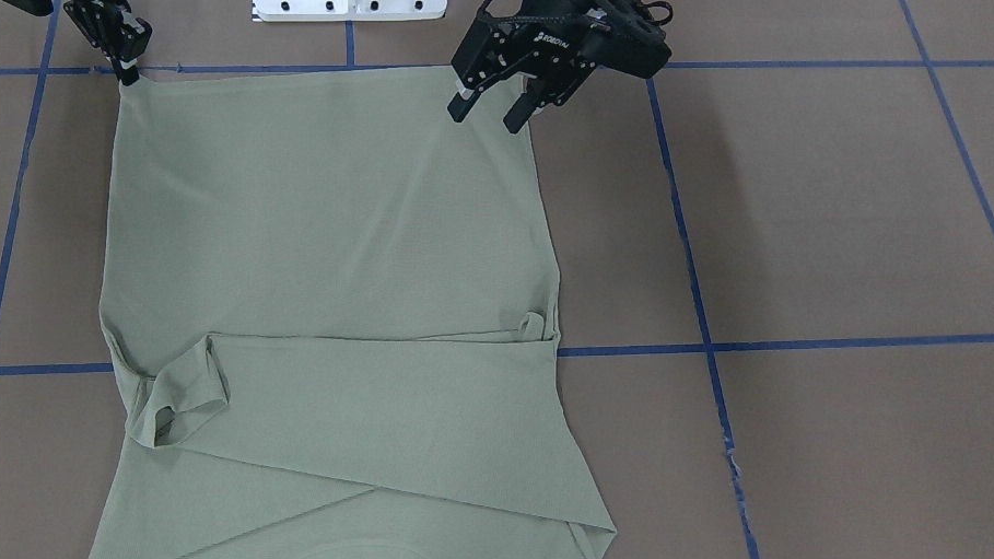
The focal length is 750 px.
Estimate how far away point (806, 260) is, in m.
0.92
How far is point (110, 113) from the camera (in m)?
0.95
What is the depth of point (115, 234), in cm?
87.6
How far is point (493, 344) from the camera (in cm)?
84.1
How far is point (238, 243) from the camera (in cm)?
88.3
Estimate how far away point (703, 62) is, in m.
1.03
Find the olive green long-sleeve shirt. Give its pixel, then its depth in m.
(330, 327), 0.843 m
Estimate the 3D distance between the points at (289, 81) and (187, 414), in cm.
44.3
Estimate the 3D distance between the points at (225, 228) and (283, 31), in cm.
30.4
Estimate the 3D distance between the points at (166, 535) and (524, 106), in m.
0.55
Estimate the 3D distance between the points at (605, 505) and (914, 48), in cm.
80.8
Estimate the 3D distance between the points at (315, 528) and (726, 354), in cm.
49.1
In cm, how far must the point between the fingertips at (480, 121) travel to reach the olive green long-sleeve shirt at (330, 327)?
28.2
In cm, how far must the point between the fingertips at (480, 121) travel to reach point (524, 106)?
4.5
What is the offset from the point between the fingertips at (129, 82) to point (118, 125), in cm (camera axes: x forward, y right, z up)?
-0.4, -1.2, -5.4
